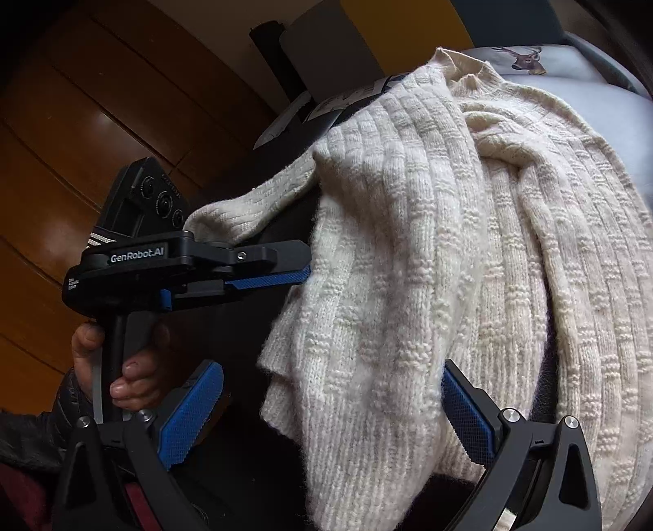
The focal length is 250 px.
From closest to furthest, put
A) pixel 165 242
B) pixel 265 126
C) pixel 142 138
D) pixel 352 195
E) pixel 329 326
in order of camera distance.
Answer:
pixel 165 242, pixel 329 326, pixel 352 195, pixel 142 138, pixel 265 126

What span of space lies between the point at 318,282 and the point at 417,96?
19.8 cm

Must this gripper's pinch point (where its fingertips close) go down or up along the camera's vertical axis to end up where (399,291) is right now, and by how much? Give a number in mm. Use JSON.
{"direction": "up", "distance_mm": 34}

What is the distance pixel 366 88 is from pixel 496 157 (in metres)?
0.759

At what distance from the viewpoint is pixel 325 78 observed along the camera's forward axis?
79.1 centimetres

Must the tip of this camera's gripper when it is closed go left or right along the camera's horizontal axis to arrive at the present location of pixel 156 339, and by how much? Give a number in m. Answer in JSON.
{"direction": "left", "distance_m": 0.128}

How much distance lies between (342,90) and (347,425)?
113.1 cm

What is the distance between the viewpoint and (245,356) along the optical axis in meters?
0.242

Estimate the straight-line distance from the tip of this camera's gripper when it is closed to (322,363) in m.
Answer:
0.006

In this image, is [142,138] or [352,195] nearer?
[352,195]

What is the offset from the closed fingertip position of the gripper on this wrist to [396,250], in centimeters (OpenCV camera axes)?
(3.8, -5.5, 0.3)

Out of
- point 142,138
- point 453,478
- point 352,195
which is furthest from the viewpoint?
point 142,138

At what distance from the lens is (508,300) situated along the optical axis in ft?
0.360

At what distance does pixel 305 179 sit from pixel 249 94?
1.492 m

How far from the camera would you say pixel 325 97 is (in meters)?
0.873

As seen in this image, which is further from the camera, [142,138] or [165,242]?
[142,138]

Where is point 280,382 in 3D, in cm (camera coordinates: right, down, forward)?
(-3.0, 6.6, 16.1)

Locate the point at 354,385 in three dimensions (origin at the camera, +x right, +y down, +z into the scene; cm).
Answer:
(1.4, 4.9, 11.6)

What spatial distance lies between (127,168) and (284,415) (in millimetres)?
224

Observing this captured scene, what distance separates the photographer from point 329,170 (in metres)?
0.191

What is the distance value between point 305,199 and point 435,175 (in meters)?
0.210

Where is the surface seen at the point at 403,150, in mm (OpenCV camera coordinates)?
(54, -94, 150)

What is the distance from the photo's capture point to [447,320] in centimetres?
10.2

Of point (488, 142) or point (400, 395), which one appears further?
point (488, 142)

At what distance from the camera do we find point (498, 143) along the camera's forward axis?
0.437 ft

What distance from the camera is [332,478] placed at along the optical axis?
3.69 inches

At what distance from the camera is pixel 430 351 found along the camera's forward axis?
0.099 m
